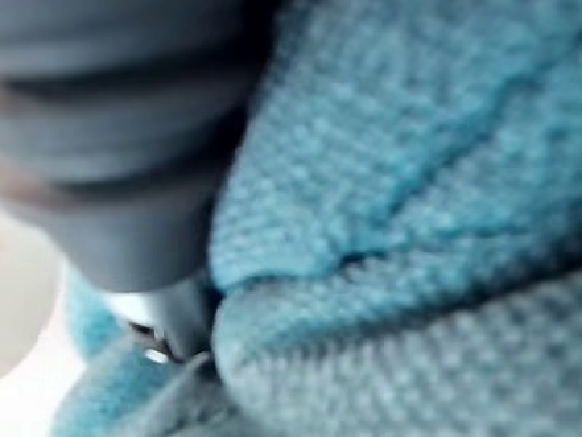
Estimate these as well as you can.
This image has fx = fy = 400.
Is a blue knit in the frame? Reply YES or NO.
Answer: YES
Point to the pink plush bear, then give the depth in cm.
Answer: No pink plush bear in this image
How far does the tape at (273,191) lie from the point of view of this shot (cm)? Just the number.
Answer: No tape in view
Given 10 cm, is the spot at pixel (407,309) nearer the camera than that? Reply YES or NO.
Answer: YES
